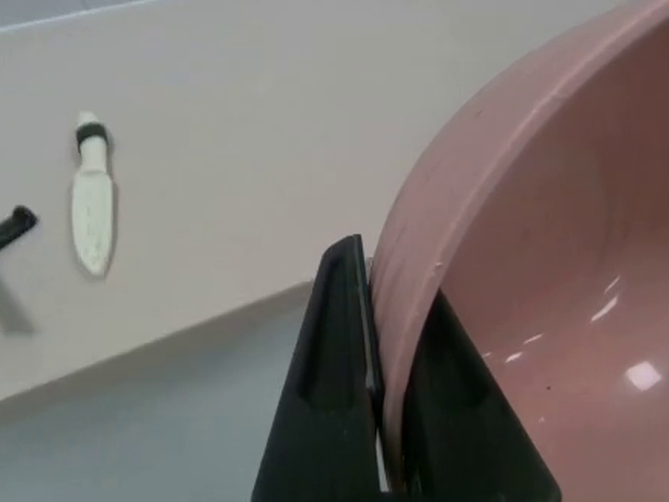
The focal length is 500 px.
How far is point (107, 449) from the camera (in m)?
0.345
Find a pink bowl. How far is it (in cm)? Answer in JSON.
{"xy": [606, 216], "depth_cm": 14.7}
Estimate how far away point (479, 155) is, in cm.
7.6
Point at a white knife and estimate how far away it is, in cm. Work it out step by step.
Position in the image: (94, 190)
Opposite edges: (72, 194), (114, 194)
Apparent span = 114 - 72 = 42 px
Actual span ≈ 2.8 cm
Depth = focal length × actual span / apparent span = 500 × 2.8 / 42 = 33.3 cm
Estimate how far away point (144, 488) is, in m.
0.402
